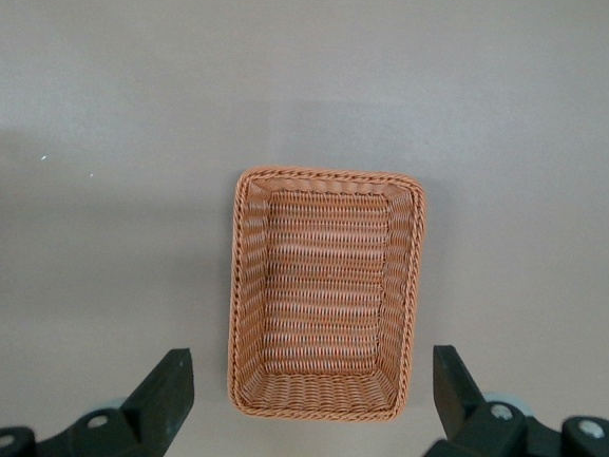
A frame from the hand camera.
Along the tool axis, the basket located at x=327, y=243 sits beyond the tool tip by 421mm.
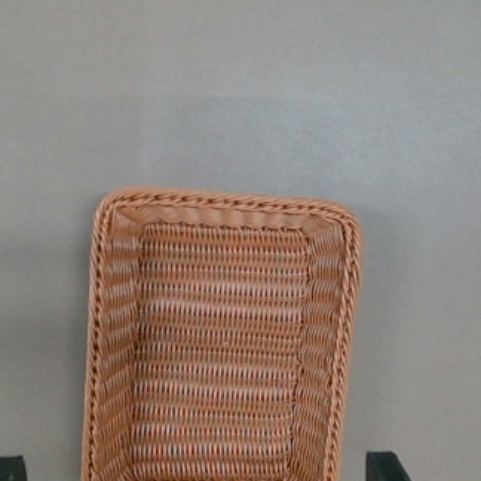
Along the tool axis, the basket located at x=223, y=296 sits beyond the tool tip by 421mm.
